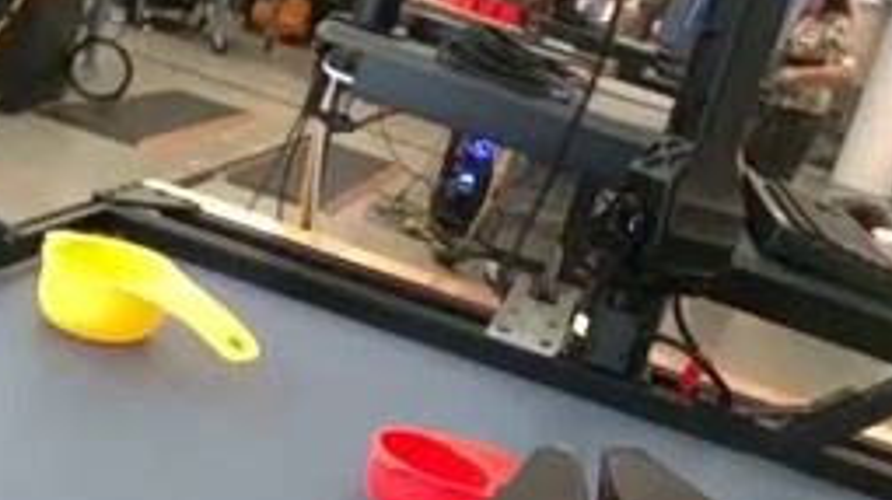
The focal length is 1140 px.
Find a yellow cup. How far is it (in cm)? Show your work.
Position in the image: (117, 288)
Edges: (39, 280), (225, 309)
Apparent size = sqrt((225 - 39)^2 + (309 - 280)^2) = 188 px
Real size ≈ 10.3 cm
Depth = focal length * real size / apparent size = 1140 * 10.3 / 188 = 62.5 cm
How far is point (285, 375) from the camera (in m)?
0.65
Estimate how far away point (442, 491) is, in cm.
51.1
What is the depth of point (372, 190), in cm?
475.8
